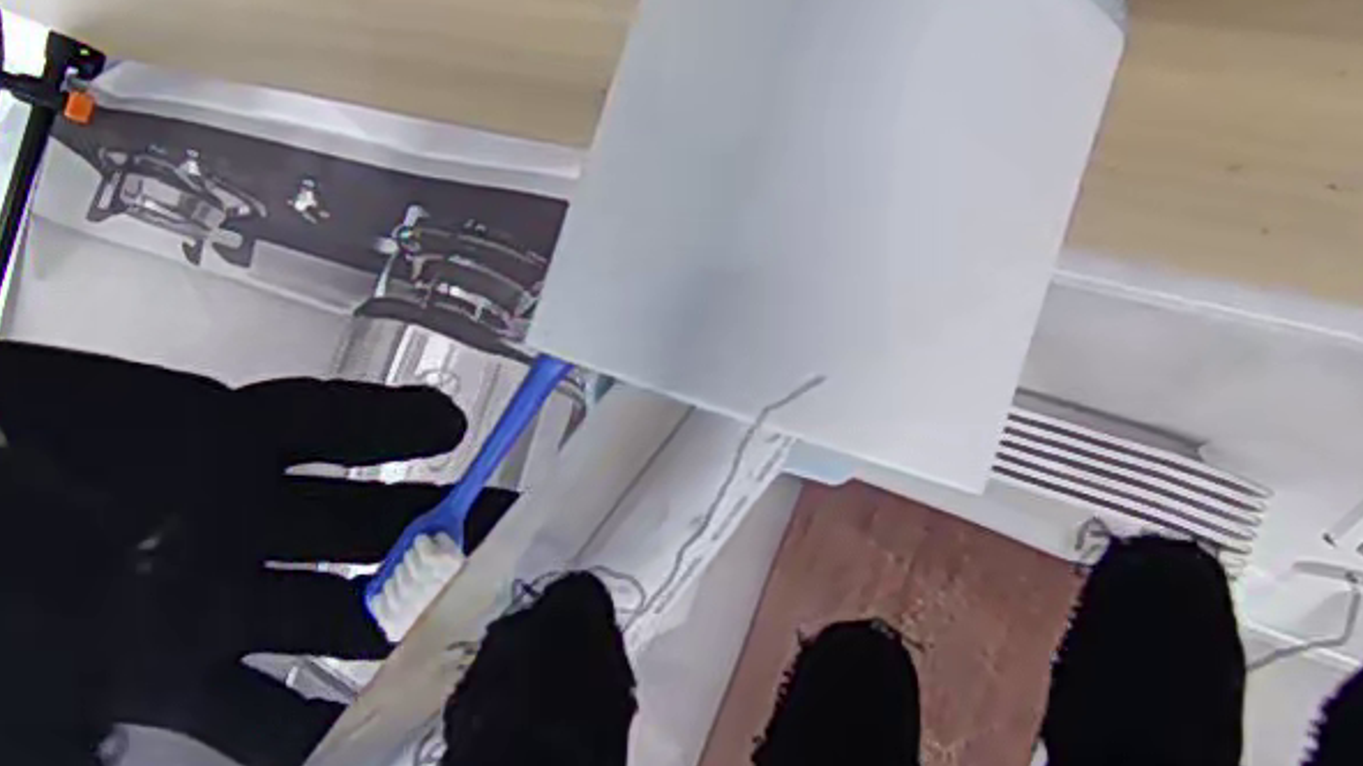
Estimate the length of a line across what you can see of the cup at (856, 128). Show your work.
True size ≈ 9.4 cm
Endpoints: (624, 53), (1076, 199)
Size in pixels = sqrt((1076 - 624)^2 + (199 - 53)^2) = 475 px
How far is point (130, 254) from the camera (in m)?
1.033
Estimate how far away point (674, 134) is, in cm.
23.6
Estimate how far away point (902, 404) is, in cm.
23.3
